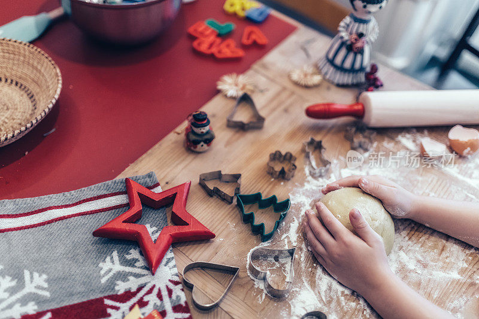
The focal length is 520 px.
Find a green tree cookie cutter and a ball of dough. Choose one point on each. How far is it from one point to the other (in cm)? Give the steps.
Green tree cookie cutter: at (261, 206), depth: about 70.5 cm
Ball of dough: at (365, 208), depth: about 66.2 cm
Offset in the image plane: about 13.1 cm
Depth offset = 70.5 - 66.2 = 4.3 cm
Total distance = sqrt(offset in the image plane^2 + depth offset^2) = sqrt(13.1^2 + 4.3^2) = 13.8 cm
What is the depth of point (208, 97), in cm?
83.5
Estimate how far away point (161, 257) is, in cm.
63.5
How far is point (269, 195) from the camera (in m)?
0.72
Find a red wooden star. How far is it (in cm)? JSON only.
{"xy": [166, 233], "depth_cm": 64.4}
